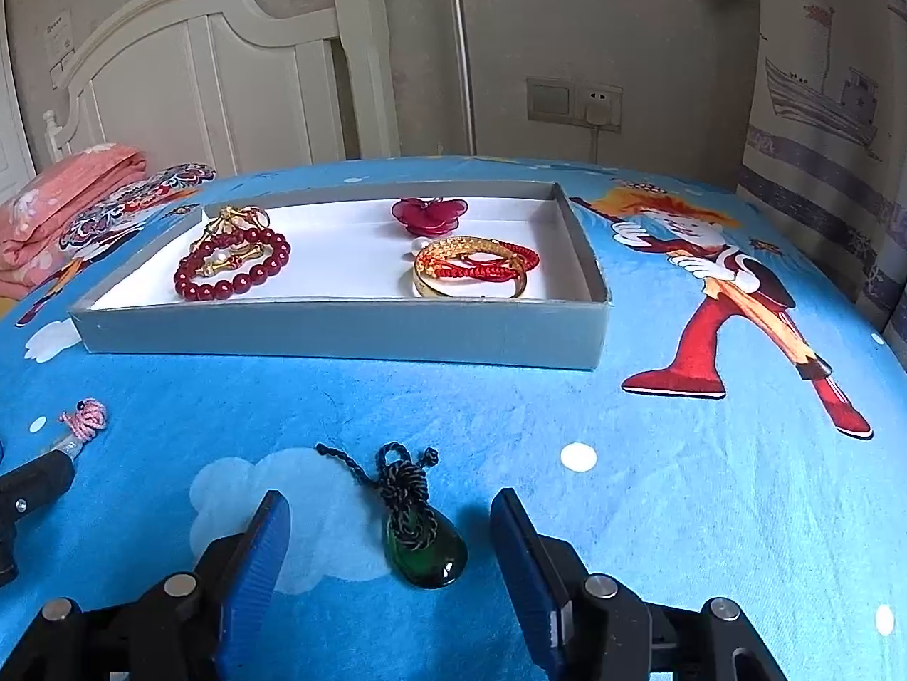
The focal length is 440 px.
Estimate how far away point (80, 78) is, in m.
0.913
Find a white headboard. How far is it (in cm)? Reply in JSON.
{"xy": [190, 72], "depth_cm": 79.7}
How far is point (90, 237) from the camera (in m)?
0.648
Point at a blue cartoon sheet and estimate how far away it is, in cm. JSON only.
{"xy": [747, 445], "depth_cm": 12.6}
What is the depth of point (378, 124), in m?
0.726
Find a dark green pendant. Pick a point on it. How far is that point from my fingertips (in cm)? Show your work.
Where the fingertips would meet: pixel (392, 515), depth: about 12.9 cm
Dark green pendant: pixel (435, 564), depth: about 11.0 cm
Ahead = object depth - fingertip depth = 11.0 - 12.9 = -1.9 cm
Right of the fingertips: about 1.1 cm
Down from the fingertips: about 0.9 cm
Distance = sqrt(ahead^2 + right^2 + down^2) = sqrt((-1.9)^2 + 1.1^2 + 0.9^2) = 2.4 cm
